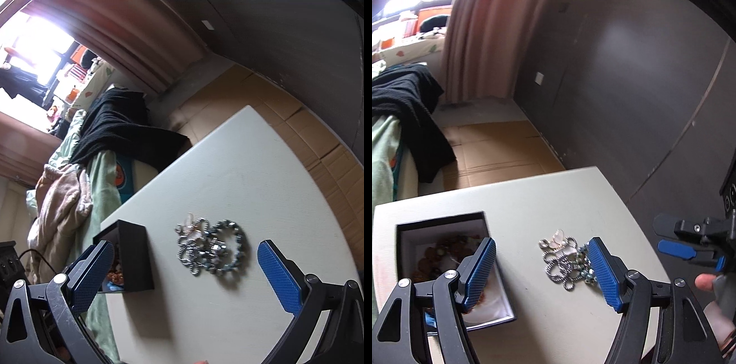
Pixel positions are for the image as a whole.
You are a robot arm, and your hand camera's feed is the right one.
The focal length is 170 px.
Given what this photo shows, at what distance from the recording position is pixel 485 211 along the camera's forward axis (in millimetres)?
227

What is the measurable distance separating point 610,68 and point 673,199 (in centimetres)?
59.9

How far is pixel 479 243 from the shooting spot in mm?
178

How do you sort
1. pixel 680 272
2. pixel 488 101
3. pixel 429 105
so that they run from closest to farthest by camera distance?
pixel 680 272 → pixel 429 105 → pixel 488 101

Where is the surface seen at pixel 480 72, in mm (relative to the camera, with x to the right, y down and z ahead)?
(-560, -899, 1093)

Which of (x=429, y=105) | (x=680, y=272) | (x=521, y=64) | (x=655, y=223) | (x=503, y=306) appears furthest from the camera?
(x=521, y=64)

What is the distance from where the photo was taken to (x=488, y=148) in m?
0.963

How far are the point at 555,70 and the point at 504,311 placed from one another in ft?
3.814

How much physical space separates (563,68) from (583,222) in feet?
3.148

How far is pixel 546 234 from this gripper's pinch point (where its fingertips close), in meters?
0.111

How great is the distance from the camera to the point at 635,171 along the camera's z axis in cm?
64.3

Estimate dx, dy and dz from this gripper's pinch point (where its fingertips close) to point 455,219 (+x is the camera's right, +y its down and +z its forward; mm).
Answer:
(-91, -7, 26)

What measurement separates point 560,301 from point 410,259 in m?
0.184

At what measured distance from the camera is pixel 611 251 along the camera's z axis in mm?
245

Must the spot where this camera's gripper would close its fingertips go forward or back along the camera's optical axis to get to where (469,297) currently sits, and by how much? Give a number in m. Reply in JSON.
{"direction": "back", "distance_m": 0.069}

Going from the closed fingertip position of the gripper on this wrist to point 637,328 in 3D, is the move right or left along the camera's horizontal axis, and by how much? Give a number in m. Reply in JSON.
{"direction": "right", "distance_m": 0.041}

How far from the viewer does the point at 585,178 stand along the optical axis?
0.337 m

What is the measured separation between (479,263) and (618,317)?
216 mm

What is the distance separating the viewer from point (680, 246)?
165 mm

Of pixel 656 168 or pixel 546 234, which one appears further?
pixel 656 168

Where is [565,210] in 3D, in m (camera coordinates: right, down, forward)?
(0.019, 0.045, 0.272)

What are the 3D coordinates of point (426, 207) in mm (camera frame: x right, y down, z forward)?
(-180, 34, 194)

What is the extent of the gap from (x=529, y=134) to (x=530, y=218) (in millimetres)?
1023

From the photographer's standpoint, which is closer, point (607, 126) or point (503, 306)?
point (503, 306)

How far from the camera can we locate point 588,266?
0.692 feet

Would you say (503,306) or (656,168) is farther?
(656,168)

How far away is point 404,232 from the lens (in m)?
0.125
